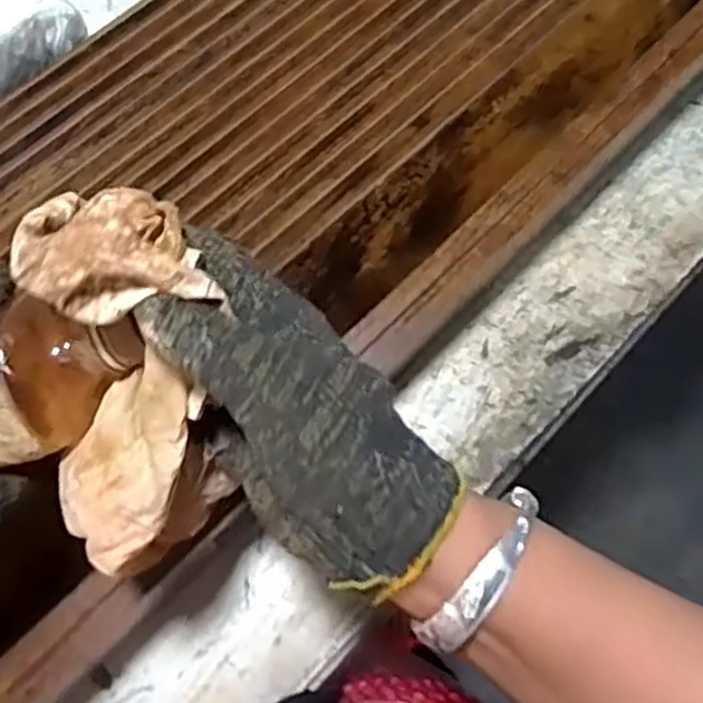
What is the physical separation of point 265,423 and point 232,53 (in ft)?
1.06

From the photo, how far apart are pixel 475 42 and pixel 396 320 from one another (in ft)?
0.68

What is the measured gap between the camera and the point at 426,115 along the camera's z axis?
0.48 m

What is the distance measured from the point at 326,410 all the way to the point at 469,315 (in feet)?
0.91

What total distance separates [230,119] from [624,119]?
24.3cm

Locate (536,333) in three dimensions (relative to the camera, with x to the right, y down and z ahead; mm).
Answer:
(118, -16, 520)

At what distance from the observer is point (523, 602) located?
0.949ft

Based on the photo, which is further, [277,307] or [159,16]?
[159,16]

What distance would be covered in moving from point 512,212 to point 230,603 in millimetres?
275

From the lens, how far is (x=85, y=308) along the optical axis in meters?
0.27

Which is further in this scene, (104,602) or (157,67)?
(157,67)

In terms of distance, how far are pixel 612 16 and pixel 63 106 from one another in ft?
1.26

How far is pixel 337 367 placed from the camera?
272 mm

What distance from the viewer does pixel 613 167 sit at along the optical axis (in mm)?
551

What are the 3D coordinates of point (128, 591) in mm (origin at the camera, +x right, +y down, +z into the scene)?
(-108, 112, 394)

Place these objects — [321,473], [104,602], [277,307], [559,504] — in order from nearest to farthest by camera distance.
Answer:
[321,473] → [277,307] → [104,602] → [559,504]

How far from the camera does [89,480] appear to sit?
30.6cm

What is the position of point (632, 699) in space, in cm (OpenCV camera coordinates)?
(9.1, 11.0, 29.3)

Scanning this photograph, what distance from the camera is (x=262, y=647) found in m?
0.47

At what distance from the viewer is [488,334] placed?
518 millimetres

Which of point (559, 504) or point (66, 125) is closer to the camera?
point (66, 125)

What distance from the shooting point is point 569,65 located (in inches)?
20.24

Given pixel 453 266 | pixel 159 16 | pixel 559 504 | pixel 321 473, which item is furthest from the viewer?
pixel 559 504
